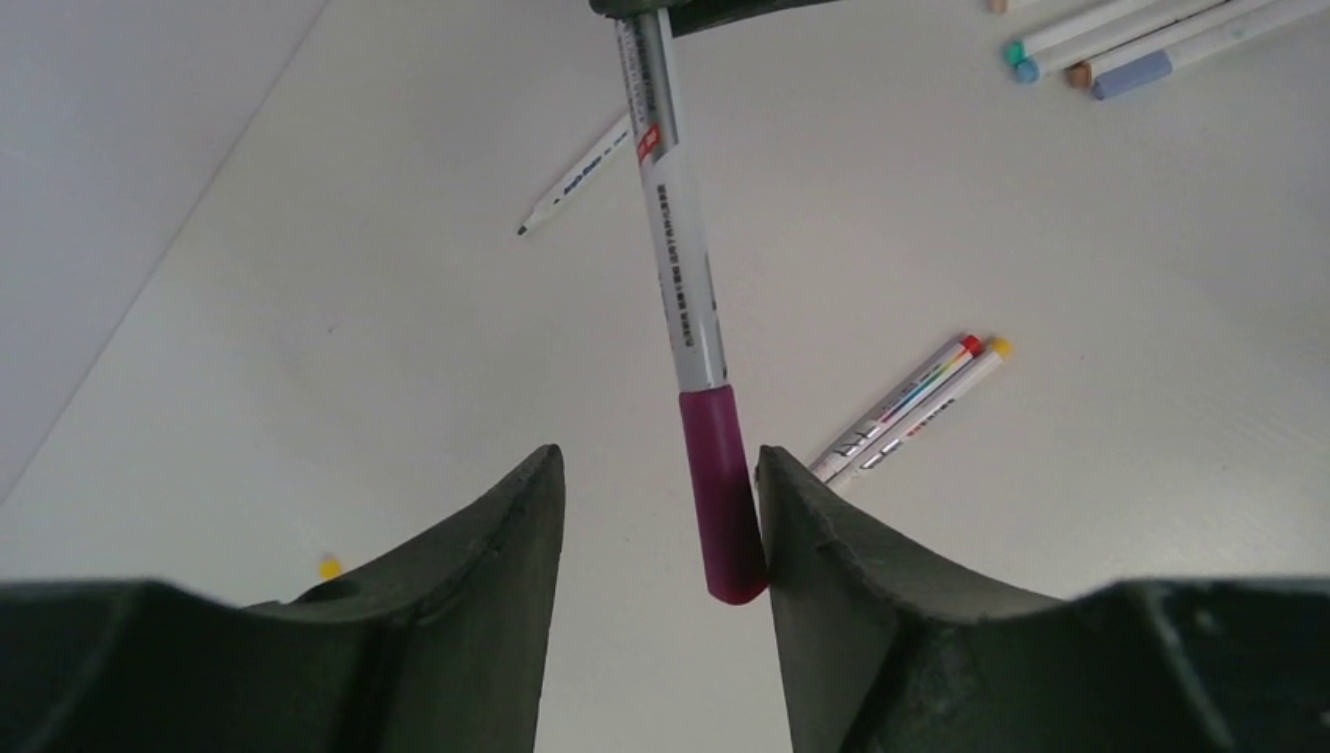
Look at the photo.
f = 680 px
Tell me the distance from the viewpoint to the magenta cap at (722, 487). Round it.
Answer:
About 5 in
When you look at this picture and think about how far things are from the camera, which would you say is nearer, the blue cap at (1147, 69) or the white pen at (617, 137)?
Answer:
The blue cap
